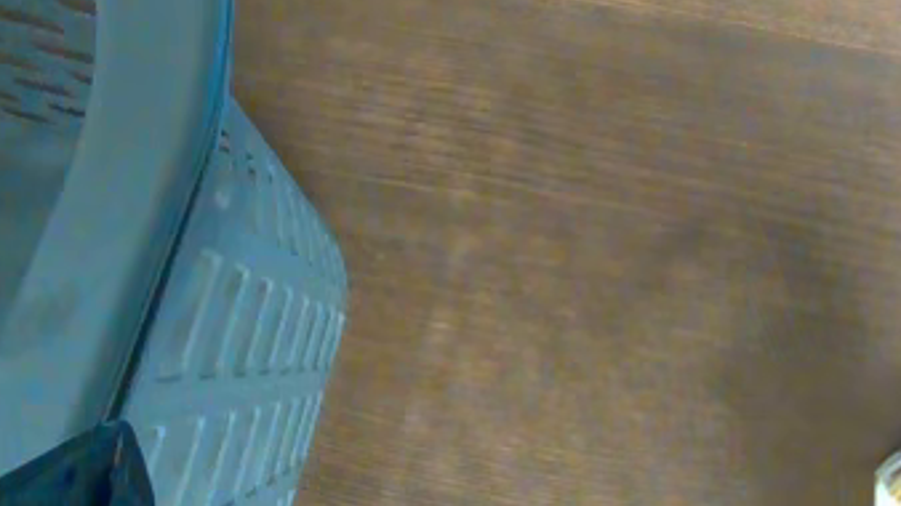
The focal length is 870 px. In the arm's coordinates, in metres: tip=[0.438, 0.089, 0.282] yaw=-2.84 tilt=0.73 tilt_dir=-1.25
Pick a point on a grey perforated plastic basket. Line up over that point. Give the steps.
Grey perforated plastic basket: at (38, 65)
Spot straight below the gripper: (586, 422)
Offset right in the image ≈ -0.205 m
Offset up in the image ≈ 0.127 m
Image right, in the arm's axes = (cos(yaw), sin(yaw)) = (cos(-2.84), sin(-2.84)) = (-0.955, -0.297)
Image up, in the arm's axes = (-sin(yaw), cos(yaw)) = (0.297, -0.955)
Move = offset right · image right + offset up · image up = -0.205 · (-0.955, -0.297) + 0.127 · (0.297, -0.955) = (0.233, -0.060) m
Target = tip + move = (0.438, 0.089) + (0.233, -0.060) = (0.671, 0.029) m
Distance to move = √(0.233² + (-0.060)²) = 0.241 m
Already lined up (within 0.02 m)? 0.241 ≥ 0.02, so no
